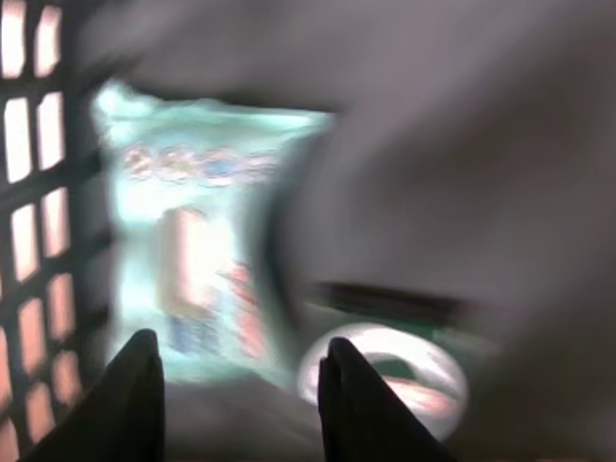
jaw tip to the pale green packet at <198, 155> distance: 0.107 metres
